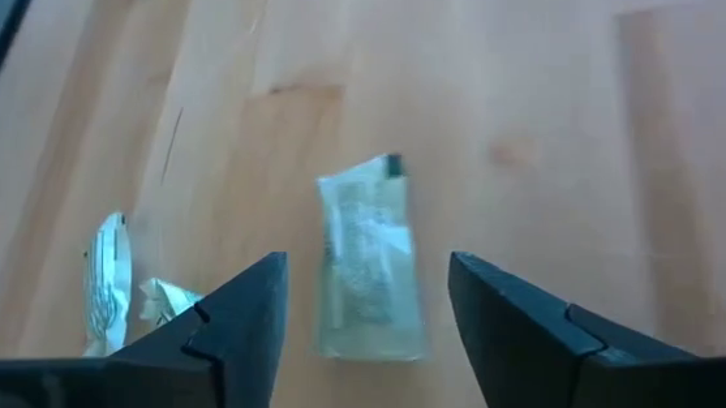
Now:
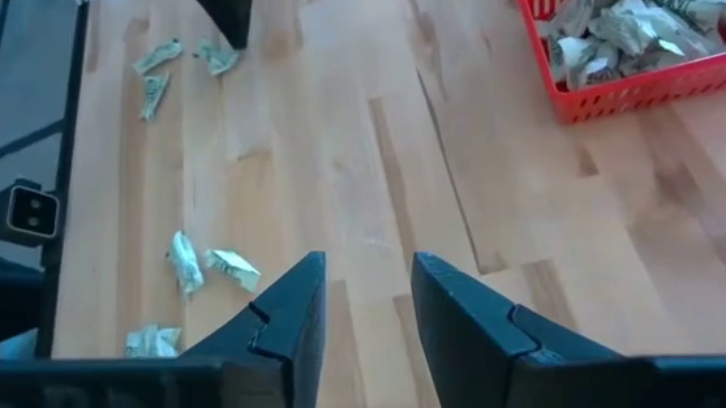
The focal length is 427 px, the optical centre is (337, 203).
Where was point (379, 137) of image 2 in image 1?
[644, 108]
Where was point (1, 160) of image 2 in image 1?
hidden
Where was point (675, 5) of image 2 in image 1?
out of view
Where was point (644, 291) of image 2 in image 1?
out of view
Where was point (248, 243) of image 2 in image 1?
hidden
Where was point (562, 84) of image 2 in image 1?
out of view
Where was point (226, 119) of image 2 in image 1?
[269, 8]
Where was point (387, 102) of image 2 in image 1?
[680, 21]
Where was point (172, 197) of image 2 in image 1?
[133, 141]
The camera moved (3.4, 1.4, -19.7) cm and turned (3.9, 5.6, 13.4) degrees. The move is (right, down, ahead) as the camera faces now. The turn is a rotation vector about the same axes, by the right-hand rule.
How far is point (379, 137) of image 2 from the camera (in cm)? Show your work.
Match in image 1: (644, 108)
Lens distortion: small
Corrected for the turn = (644, 108) rotated by (-3.9, -5.6, -13.4) degrees = (556, 84)
Parallax in x = 556 - 379 = 177 px
Pixels from centre = 556 - 337 = 219 px
Depth = (focal length * move right - pixels from centre * move ahead) / parallax = (427 * 3.4 - 219 * (-19.7)) / 177 = (1451.8 - (-4314.3)) / 177 = 5766.1 / 177 = 32.6 cm
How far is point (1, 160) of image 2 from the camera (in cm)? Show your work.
Match in image 1: hidden, so can't triangulate
Estimated depth ≈ 201.7 cm
